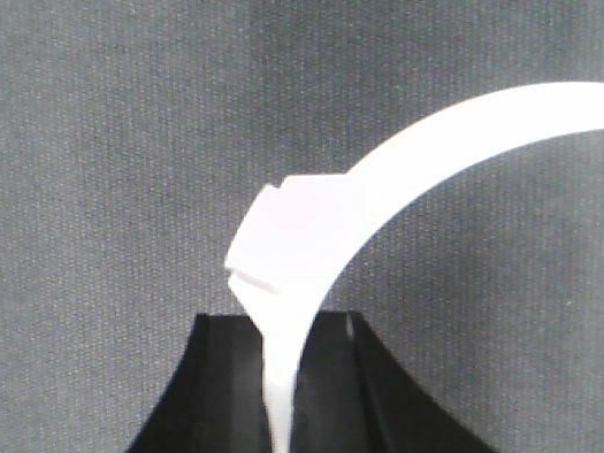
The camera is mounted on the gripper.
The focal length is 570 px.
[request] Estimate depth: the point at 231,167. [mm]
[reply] 202 millimeters.
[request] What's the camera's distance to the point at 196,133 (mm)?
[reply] 202 millimeters.
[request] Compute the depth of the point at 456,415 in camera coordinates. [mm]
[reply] 209 millimeters.
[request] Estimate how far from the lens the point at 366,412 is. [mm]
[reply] 89 millimeters.
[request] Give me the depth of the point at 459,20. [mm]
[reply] 186 millimeters.
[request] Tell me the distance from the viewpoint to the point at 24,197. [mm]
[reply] 212 millimeters.
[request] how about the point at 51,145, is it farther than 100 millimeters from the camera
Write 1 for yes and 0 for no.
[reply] 1
